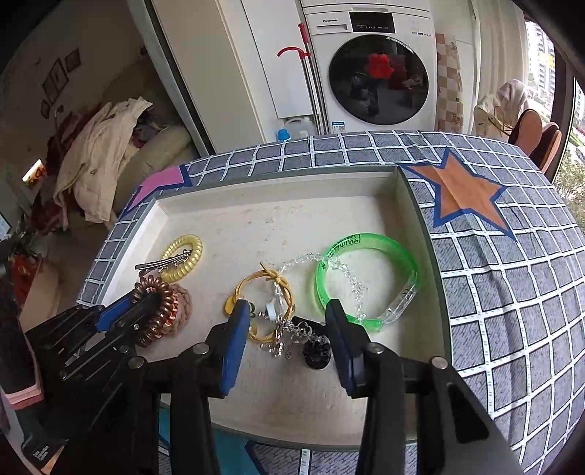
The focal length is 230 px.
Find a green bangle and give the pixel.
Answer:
[366,249]

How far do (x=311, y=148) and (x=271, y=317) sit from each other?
23.5cm

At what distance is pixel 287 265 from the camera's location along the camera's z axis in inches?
7.07

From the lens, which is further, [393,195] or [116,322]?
[393,195]

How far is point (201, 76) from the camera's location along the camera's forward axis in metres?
0.651

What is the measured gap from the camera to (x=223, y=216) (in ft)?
0.779

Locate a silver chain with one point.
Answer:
(278, 342)

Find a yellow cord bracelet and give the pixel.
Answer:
[263, 289]

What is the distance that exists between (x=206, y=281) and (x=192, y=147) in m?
1.037

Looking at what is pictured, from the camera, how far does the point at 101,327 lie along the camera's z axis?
12.2cm

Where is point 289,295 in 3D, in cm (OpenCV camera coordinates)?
(0.2, 3.2, 15.5)

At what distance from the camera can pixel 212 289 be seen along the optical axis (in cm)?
18.3

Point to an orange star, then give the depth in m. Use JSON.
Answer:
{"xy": [461, 194], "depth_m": 0.184}

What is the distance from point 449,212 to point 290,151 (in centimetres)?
21.9

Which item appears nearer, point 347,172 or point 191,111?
point 347,172

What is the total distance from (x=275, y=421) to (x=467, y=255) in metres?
0.193

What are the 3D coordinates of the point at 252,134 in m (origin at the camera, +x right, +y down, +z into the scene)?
(-0.145, -0.496, 0.875)

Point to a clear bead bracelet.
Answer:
[354, 281]

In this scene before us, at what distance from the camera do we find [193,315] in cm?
17.0

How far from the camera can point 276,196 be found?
0.226 meters

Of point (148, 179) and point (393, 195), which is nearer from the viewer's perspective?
point (393, 195)

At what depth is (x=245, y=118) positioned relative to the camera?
80.9cm

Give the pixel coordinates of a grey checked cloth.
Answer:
(512,292)
